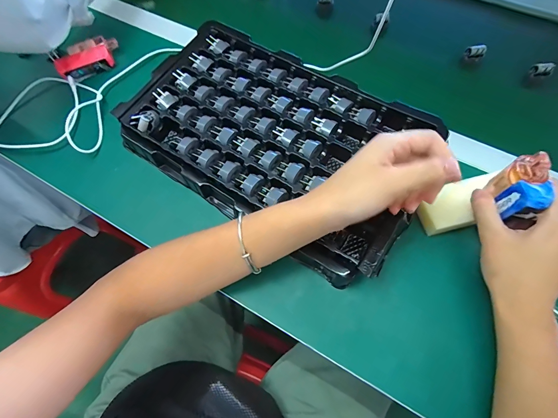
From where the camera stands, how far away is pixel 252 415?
0.395 meters

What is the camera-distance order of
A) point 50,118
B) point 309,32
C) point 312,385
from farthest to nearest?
point 309,32 > point 50,118 > point 312,385

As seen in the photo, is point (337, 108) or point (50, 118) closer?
point (337, 108)

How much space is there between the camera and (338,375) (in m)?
0.463

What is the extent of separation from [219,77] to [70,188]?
12.65 inches

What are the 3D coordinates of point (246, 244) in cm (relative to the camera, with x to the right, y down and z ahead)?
(-3.0, 3.3, 28.2)

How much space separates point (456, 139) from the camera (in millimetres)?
471

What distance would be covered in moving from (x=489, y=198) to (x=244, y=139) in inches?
10.71

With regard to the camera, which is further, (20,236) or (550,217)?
(20,236)

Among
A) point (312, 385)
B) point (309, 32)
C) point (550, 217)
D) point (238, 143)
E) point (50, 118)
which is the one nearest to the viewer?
point (550, 217)

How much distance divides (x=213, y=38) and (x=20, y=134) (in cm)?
34.7

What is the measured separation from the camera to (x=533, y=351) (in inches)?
10.28

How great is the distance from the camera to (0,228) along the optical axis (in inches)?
21.72

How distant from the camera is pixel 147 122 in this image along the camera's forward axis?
38.1cm

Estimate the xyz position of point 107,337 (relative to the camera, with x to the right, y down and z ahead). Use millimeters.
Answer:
(-159, 119, 283)

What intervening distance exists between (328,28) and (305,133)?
0.677 m

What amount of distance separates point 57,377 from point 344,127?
37.1 centimetres

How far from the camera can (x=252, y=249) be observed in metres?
0.284

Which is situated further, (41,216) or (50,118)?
(41,216)

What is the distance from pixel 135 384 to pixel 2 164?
1.337ft

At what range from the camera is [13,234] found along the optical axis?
1.864 feet

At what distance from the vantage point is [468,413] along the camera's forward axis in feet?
0.956

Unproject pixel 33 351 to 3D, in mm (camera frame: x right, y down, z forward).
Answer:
(-194, 113, 242)
